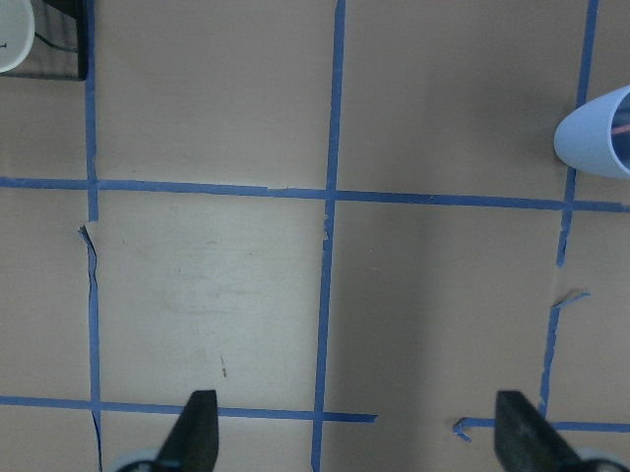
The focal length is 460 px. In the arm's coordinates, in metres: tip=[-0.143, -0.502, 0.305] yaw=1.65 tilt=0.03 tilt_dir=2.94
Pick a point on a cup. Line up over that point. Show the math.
Cup: at (593, 134)
Where the gripper would land: (330, 266)
Offset right in the picture ≈ 0.214 m
Offset up in the picture ≈ 0.117 m
Picture right, in the arm's axes = (cos(yaw), sin(yaw)) = (cos(1.65), sin(1.65)) = (-0.079, 0.997)
Picture up, in the arm's axes = (-sin(yaw), cos(yaw)) = (-0.997, -0.079)
Move = offset right × picture right + offset up × picture up = 0.214 × (-0.079, 0.997) + 0.117 × (-0.997, -0.079) = (-0.134, 0.204) m
Goal = tip + move = (-0.143, -0.502) + (-0.134, 0.204) = (-0.277, -0.298) m
Length of the move = √((-0.134)² + 0.204²) = 0.244 m
Already lined up (within 0.02 m)? 0.244 ≥ 0.02, so no
